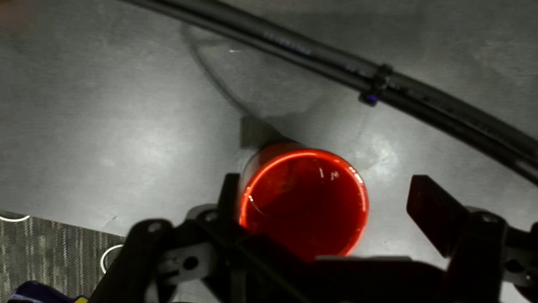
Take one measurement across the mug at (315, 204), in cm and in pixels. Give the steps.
True size ≈ 8.7 cm
Edges: (255, 174), (363, 229)
Size in the image = √((363 − 255)² + (229 − 174)²) = 121 px
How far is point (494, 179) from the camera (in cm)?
31.7
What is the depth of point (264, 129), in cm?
28.2
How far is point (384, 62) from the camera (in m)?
0.284
